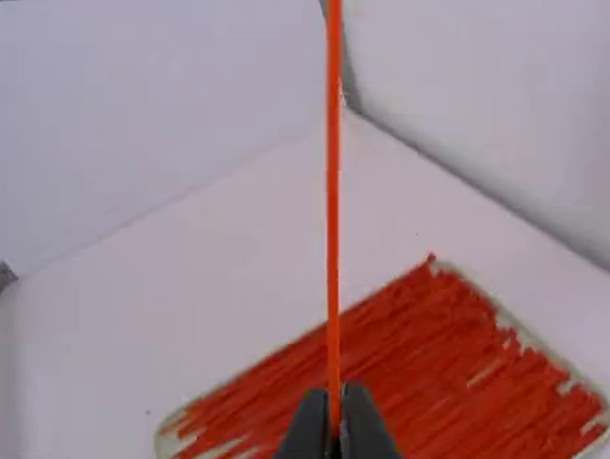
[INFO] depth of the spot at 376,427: 7.5cm
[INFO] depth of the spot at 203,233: 80.3cm
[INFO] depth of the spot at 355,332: 57.9cm
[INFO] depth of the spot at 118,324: 70.3cm
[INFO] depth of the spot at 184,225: 83.1cm
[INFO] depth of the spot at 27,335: 73.6cm
